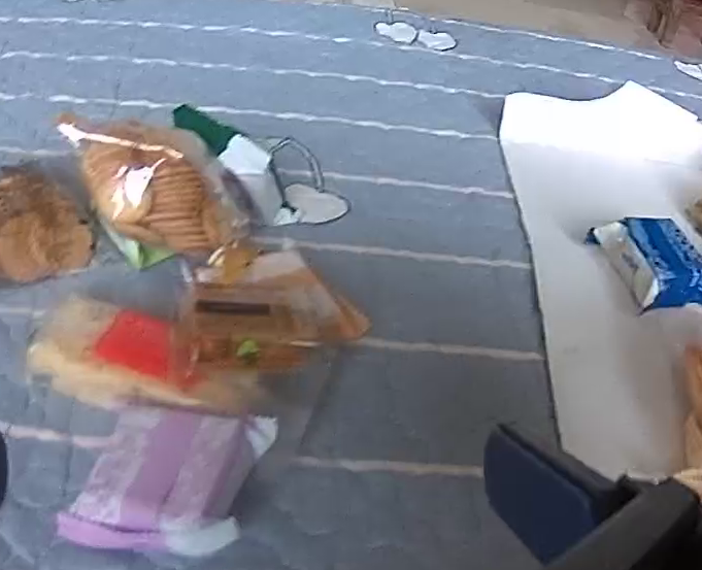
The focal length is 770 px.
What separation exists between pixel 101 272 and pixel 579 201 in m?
0.268

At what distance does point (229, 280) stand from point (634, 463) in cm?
17.7

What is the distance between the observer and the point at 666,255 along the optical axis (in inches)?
14.36

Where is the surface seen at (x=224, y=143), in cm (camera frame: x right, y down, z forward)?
(-5.7, -6.4, 34.6)

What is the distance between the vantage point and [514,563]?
0.252 metres

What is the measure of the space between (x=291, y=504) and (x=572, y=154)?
1.039 feet

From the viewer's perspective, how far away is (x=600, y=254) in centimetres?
39.9

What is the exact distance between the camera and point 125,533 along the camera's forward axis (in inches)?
9.02

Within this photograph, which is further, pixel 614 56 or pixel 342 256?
pixel 614 56

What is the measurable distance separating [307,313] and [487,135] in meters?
0.249

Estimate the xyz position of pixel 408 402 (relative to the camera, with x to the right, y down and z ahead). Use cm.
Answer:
(2.3, 4.6, 30.3)

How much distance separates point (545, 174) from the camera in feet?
1.492

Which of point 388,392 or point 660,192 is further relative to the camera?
point 660,192

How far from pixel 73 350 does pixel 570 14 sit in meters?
2.209

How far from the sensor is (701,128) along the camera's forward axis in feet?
1.571

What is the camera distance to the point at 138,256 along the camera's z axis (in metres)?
0.330

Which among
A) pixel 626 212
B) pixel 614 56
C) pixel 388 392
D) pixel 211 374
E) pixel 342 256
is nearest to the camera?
pixel 211 374

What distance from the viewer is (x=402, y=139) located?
0.464 metres

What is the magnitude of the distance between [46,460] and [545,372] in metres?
0.204

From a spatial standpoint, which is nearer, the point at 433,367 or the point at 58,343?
the point at 58,343

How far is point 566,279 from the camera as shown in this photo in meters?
0.378

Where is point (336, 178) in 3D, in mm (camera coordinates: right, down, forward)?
(-7, -57, 418)

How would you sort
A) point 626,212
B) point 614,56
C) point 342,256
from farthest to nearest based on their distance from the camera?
1. point 614,56
2. point 626,212
3. point 342,256
